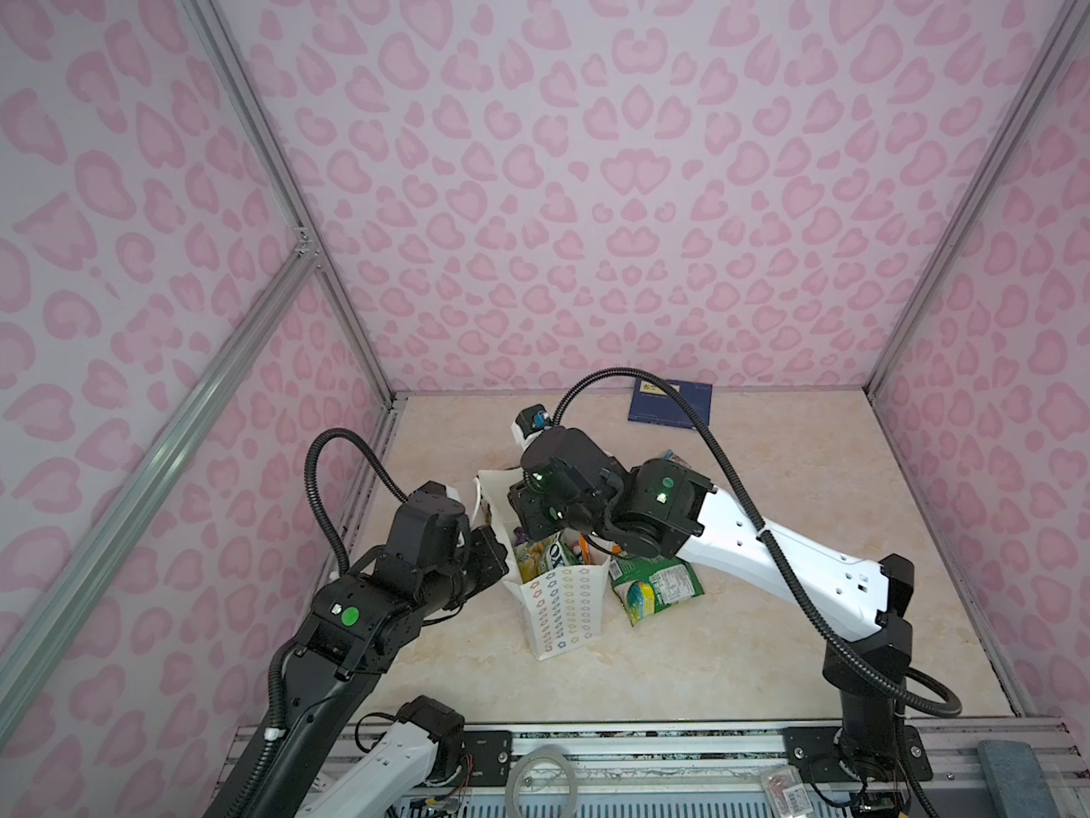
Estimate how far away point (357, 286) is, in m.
1.037
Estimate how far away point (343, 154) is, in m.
0.848
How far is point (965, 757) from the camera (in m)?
0.767
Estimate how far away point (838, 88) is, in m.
0.800
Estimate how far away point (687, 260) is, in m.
1.017
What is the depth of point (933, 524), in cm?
105.4
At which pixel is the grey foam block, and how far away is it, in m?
(1017, 784), 0.700 m
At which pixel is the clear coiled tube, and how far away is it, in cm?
(556, 754), 70.8 cm
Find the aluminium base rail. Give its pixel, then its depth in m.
(700, 769), 0.743 m
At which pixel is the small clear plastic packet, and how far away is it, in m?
(785, 791), 0.699 m
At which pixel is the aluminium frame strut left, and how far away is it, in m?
(299, 256), 0.902 m
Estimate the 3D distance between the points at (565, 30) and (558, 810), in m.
1.110
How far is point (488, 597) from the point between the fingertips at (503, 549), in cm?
8.1
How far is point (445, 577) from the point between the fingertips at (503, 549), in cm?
16.8
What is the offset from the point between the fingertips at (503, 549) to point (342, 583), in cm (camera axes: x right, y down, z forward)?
-9.8, -2.4, -24.3
